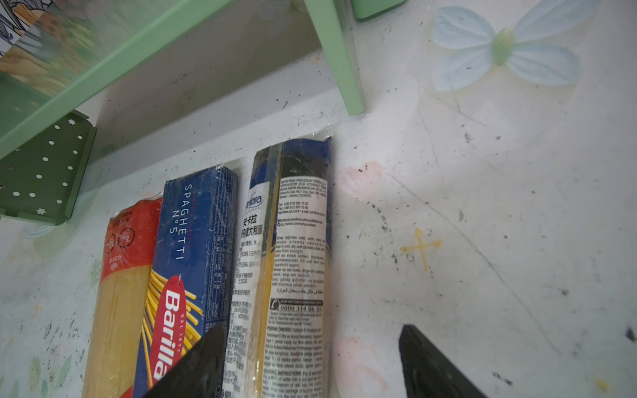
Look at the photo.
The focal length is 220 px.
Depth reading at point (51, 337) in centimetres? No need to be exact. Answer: 30
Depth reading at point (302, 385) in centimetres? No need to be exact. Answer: 13
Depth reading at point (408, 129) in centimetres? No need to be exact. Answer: 17
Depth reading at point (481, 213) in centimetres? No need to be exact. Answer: 14
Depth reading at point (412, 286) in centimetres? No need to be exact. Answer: 15
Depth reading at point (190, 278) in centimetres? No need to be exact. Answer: 19
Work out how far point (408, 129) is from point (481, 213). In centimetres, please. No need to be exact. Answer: 8
